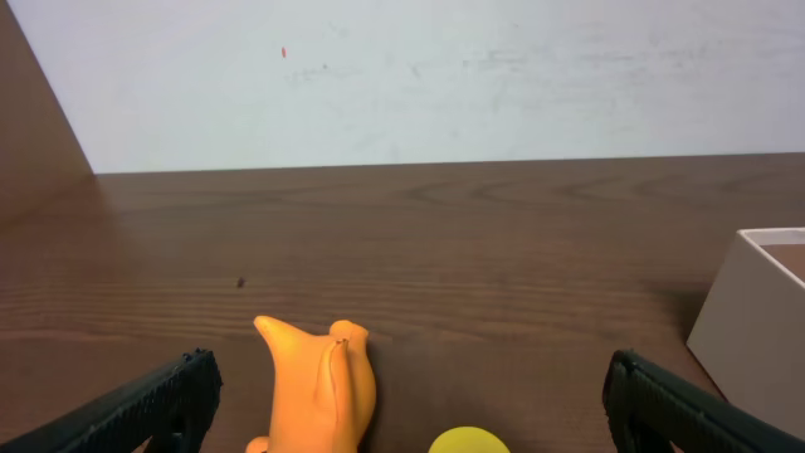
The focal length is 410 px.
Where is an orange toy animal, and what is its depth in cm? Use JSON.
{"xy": [322, 408], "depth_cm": 20.3}
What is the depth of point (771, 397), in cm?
23.1
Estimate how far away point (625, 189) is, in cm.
51.8
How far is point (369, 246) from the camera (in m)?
0.440
